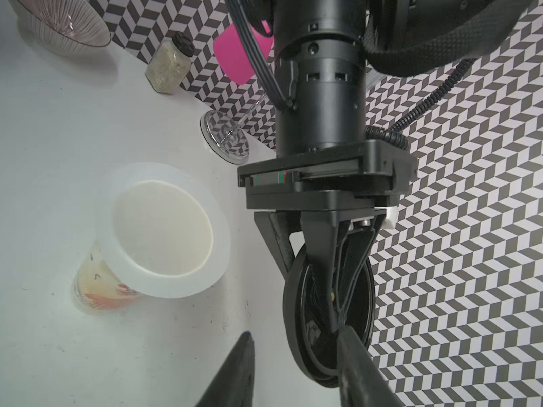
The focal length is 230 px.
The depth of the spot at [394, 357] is 48.6 centimeters.
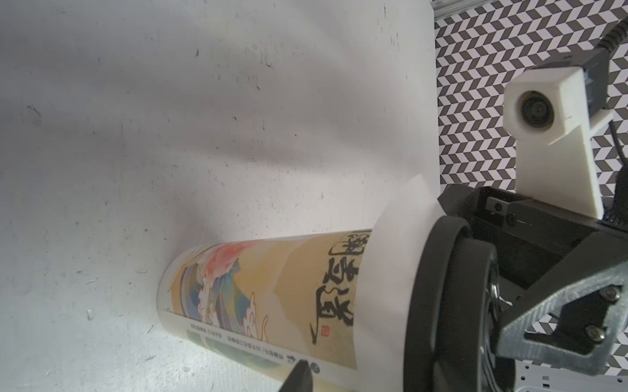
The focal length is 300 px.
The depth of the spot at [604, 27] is 57.5 centimeters.
